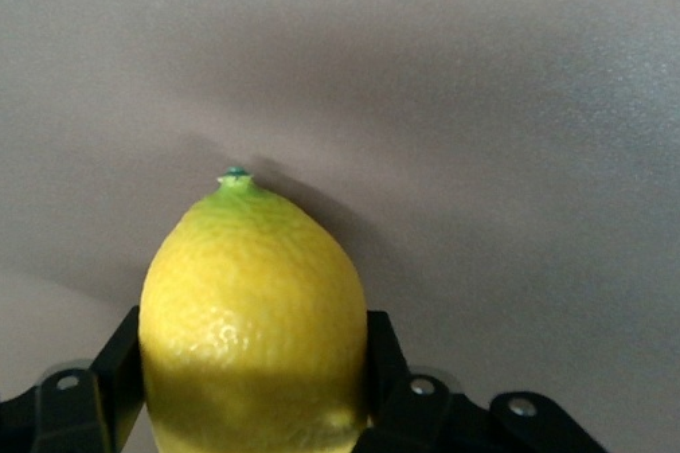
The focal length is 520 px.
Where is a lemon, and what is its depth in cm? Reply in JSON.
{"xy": [253, 316], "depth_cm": 11.5}
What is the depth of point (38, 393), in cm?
11.0
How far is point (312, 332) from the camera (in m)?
0.118
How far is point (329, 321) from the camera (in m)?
0.122
